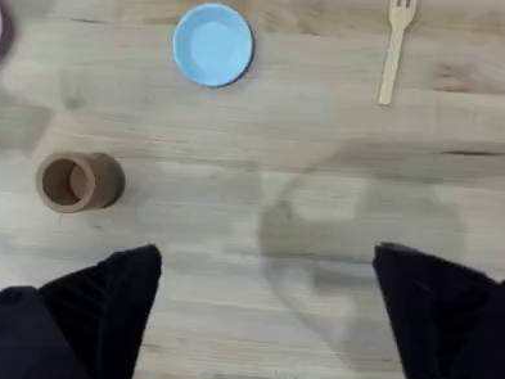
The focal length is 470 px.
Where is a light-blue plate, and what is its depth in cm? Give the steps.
Pixel: (213, 45)
Edge pixels: (172, 45), (253, 45)
Span in the image = 253 − 172 = 81 px
Real span ≈ 8.0 cm
Distance from the camera = focal length × real span ÷ span in the image = 470 × 8.0 ÷ 81 = 46.4 cm
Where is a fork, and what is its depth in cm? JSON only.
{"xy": [400, 21], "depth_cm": 45.5}
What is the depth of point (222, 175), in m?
0.485
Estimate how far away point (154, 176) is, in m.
0.490
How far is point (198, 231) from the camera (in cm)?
49.3
